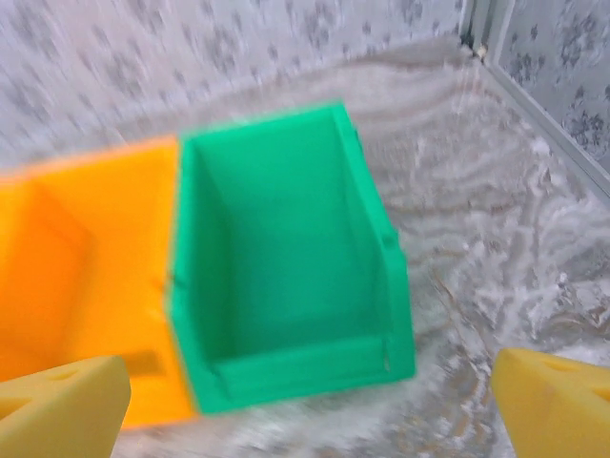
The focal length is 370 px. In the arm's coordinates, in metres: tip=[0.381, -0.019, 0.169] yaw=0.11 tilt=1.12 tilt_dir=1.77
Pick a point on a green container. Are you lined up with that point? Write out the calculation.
Green container: pixel (291, 293)
Spot straight below the gripper: (356, 453)
Error right in the image ~ -0.037 m
Error up in the image ~ 0.101 m
Image right, in the arm's axes = (cos(yaw), sin(yaw)) = (cos(0.11), sin(0.11)) = (0.994, 0.110)
Image up, in the arm's axes = (-sin(yaw), cos(yaw)) = (-0.110, 0.994)
Move = error right * image right + error up * image up = -0.037 * (0.994, 0.110) + 0.101 * (-0.110, 0.994) = (-0.048, 0.096) m
Goal = tip + move = (0.381, -0.019) + (-0.048, 0.096) = (0.333, 0.077) m
Distance to move = sqrt((-0.048)**2 + 0.096**2) = 0.107 m
Lined up (within 0.02 m)? 0.107 >= 0.02, so no
